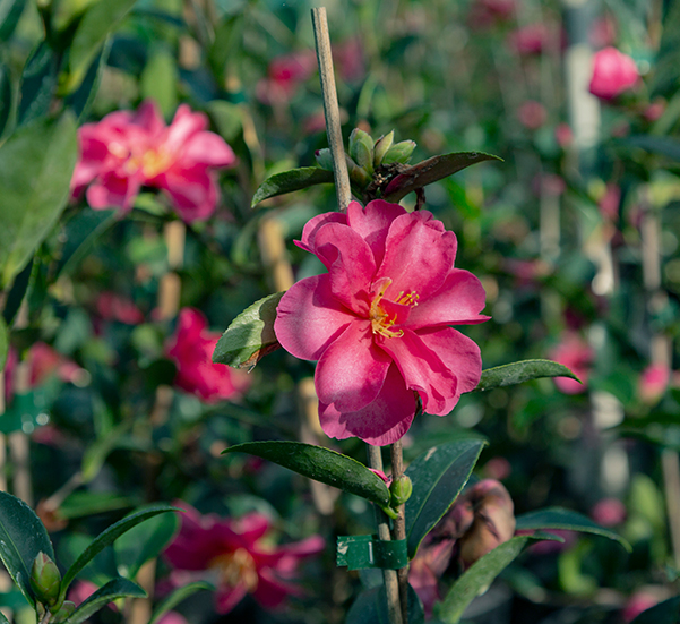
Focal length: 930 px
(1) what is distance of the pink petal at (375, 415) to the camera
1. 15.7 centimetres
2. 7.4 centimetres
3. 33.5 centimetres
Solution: 3
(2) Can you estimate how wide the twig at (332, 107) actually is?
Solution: 0.4 centimetres
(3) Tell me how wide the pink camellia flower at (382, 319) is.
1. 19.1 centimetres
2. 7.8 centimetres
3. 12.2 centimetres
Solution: 2
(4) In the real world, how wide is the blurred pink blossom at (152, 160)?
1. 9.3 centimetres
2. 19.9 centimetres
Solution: 1
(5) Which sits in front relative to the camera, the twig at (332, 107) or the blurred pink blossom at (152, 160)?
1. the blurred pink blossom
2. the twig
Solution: 2
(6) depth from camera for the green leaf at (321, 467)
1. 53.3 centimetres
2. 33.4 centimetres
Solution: 2
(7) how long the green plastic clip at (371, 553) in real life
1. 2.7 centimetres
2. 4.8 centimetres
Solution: 1
